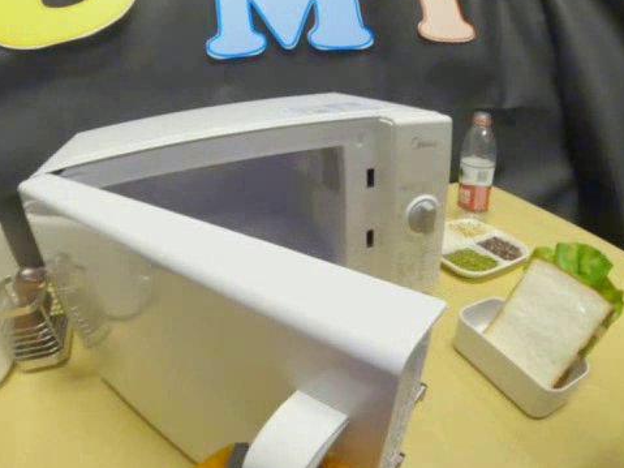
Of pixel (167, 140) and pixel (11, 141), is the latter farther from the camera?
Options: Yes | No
Yes
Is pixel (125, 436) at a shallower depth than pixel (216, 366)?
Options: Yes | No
No
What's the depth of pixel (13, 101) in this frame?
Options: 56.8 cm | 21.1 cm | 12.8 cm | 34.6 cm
56.8 cm
